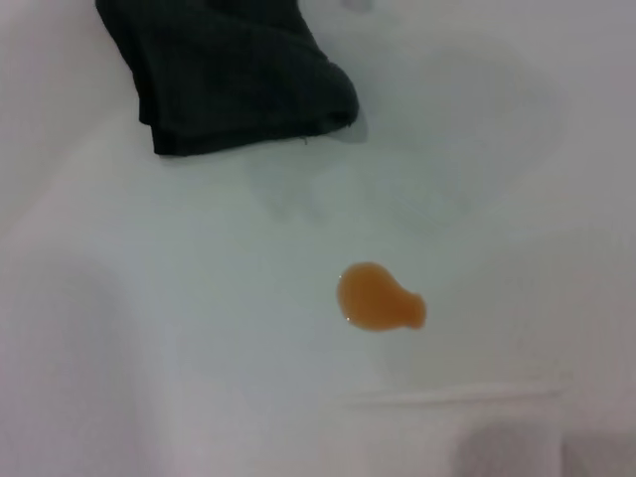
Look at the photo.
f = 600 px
What is the distance between the camera and the spot at (x=218, y=170)? Give it in cm. 27.1
Depth to the spot at (x=63, y=422), please. Give it in cm. 23.2
Check whether the distance from the camera to the spot at (x=69, y=66) exceeds 10 cm. Yes.
The spot at (x=269, y=347) — depth? Give it in cm. 24.2
Check: the spot at (x=583, y=388) nearer than 50 cm to camera? Yes.
In this picture, how far from the camera is the spot at (x=329, y=325)? Give it in cm. 24.5
